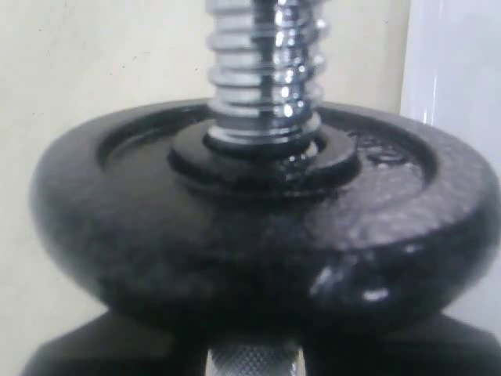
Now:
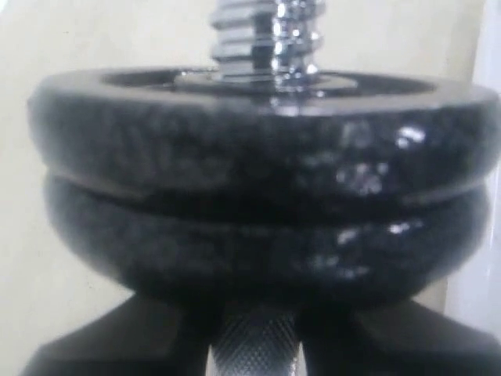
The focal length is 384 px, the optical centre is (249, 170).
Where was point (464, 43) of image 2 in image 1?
[396, 11]
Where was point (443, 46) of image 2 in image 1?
[378, 16]
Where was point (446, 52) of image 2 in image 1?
[380, 21]
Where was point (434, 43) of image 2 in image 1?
[370, 14]
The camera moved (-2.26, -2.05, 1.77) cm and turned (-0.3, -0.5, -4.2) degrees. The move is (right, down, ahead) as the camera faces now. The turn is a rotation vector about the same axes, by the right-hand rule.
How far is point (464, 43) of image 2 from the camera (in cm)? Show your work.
In image 1: (396, 11)
Lens distortion: small
Corrected for the turn = (396, 11) rotated by (0.3, 0.5, 4.2) degrees = (412, 19)
Disparity in x = 412 - 464 = -52 px
Pixels from centre = 412 - 249 = 163 px
Depth = (focal length * move right - pixels from centre * move ahead) / disparity = (384 * (-2.26) - 163 * 1.77) / (-52) = (-867.84 - 288.51) / (-52) = -1156.35 / (-52) = 22.2 cm
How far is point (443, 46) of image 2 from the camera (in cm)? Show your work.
In image 1: (378, 16)
Lens distortion: small
Corrected for the turn = (378, 16) rotated by (0.3, 0.5, 4.2) degrees = (393, 23)
Disparity in x = 393 - 443 = -50 px
Pixels from centre = 393 - 249 = 144 px
Depth = (focal length * move right - pixels from centre * move ahead) / disparity = (384 * (-2.26) - 144 * 1.77) / (-50) = (-867.84 - 254.88) / (-50) = -1122.72 / (-50) = 22.5 cm
